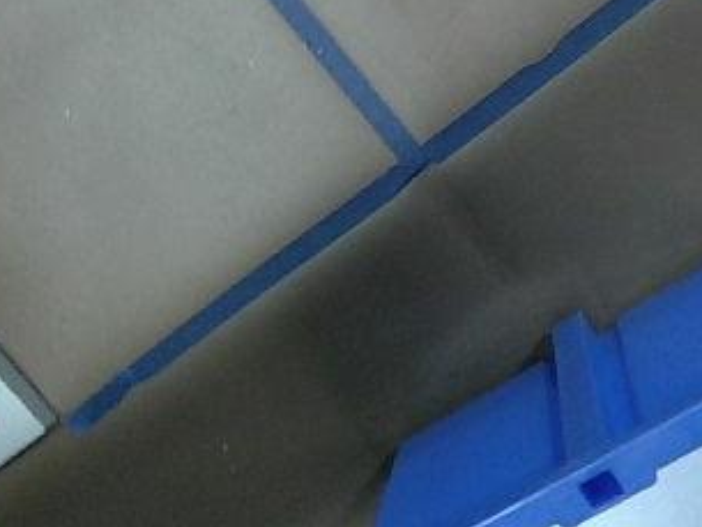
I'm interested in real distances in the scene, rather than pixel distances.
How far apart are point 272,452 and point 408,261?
0.091 meters

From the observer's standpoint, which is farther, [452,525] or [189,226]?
[189,226]

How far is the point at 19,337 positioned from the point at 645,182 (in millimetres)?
235

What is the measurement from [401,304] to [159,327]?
9.0 centimetres

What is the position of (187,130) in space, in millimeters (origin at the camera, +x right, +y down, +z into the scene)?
(-56, -46, 375)

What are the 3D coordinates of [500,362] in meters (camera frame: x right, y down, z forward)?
(0.053, 0.035, 0.377)

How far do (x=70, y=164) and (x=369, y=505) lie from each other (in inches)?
6.51

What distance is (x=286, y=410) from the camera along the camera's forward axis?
39.6 cm

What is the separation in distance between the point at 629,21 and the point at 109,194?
0.189 metres

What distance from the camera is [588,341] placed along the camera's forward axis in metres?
0.340

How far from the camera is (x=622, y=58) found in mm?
343

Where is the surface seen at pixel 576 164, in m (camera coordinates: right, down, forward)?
(0.076, -0.033, 0.354)

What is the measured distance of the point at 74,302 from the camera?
1.311 ft

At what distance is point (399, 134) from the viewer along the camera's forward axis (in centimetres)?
36.2

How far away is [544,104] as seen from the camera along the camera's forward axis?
0.352 meters

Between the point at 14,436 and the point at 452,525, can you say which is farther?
the point at 14,436

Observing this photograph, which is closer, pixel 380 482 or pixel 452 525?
pixel 452 525

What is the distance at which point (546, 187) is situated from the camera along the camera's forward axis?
35.8 cm

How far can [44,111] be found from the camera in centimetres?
38.2

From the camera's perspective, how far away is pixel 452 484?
0.322 m

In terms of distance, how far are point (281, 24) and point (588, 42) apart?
0.102 m
